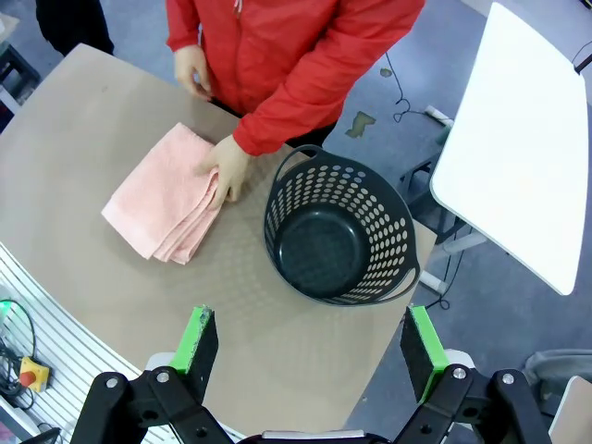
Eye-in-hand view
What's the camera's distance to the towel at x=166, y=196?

640 mm

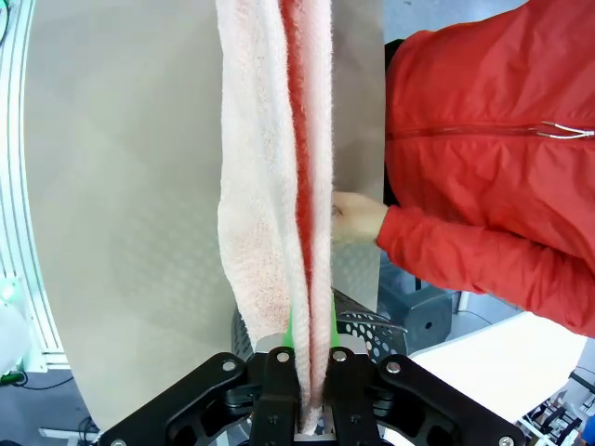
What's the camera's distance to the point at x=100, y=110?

413 mm

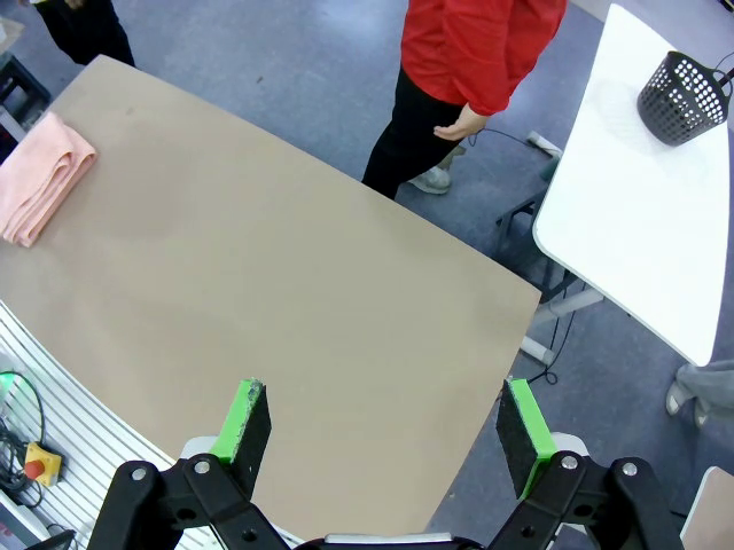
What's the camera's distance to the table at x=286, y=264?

710 mm

